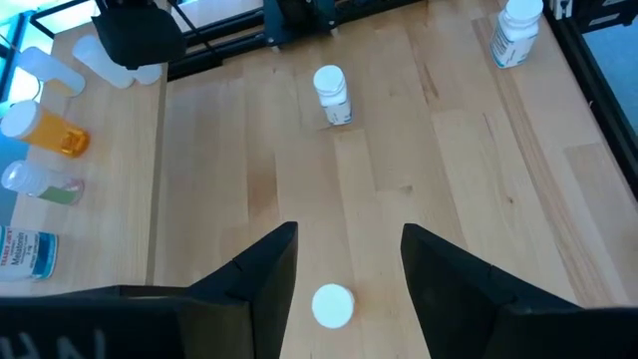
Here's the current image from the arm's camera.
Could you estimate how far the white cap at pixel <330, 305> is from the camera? roughly 34.3 cm
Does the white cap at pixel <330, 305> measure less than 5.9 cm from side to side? yes
